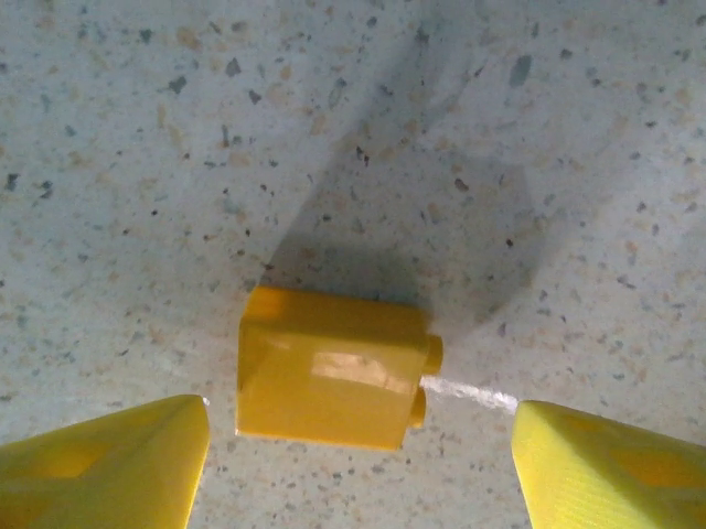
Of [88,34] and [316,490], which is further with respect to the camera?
[316,490]

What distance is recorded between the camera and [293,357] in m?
0.088

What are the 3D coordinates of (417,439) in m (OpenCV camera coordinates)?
(0.018, 0.049, 0.120)

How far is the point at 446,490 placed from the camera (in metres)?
0.131

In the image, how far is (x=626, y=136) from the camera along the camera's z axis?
81 mm

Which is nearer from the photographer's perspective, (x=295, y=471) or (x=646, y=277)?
(x=646, y=277)

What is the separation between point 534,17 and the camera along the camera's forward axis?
72 mm

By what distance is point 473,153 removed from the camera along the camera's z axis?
83 mm

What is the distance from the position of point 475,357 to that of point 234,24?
8.9 centimetres

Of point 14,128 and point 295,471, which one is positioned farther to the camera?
point 295,471

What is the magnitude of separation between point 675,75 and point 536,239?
37 mm

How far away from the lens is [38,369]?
0.363ft

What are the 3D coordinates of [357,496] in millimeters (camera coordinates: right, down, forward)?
(2, 72, 132)

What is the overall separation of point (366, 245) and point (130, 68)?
56mm

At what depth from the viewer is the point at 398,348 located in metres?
0.088

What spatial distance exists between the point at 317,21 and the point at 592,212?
0.216ft

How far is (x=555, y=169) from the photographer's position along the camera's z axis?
8.4 centimetres

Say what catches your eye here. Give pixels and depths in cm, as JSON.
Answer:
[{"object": "yellow lego", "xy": [332, 369], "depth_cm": 9.0}]
